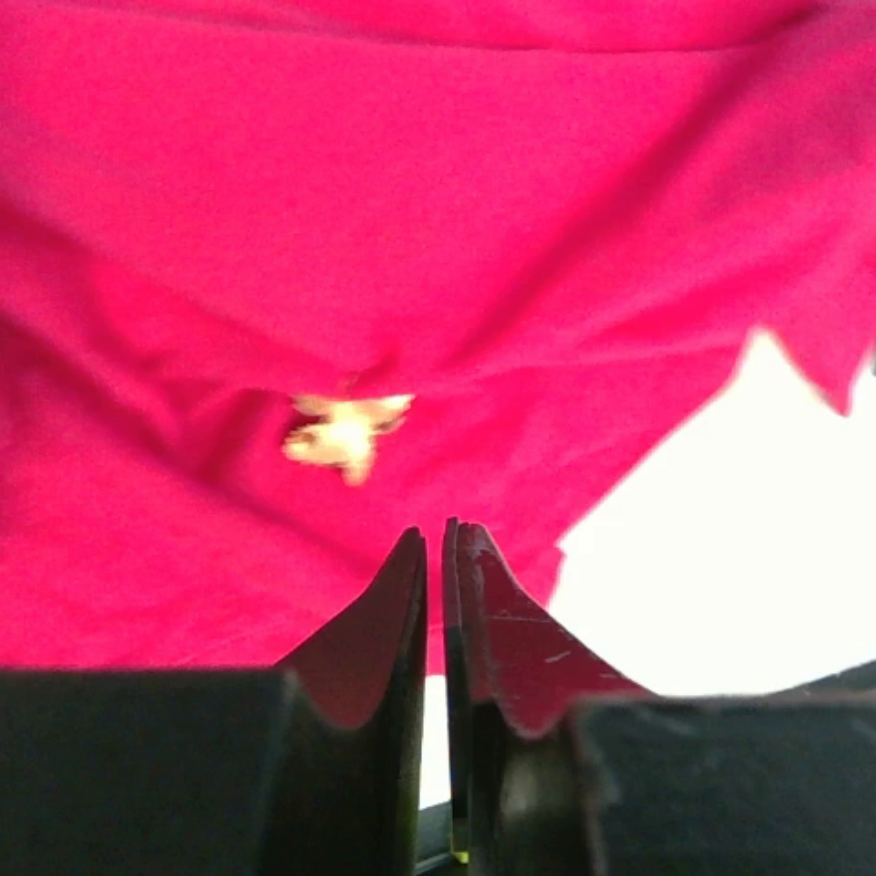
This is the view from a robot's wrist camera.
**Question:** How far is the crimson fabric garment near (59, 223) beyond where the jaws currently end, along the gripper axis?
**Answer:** Approximately 48 millimeters.

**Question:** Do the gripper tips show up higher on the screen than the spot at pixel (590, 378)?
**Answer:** No.

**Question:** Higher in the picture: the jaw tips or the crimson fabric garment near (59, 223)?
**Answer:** The crimson fabric garment near (59, 223) is higher in the picture.

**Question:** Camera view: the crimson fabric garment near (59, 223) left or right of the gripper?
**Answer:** Left, no doubt.

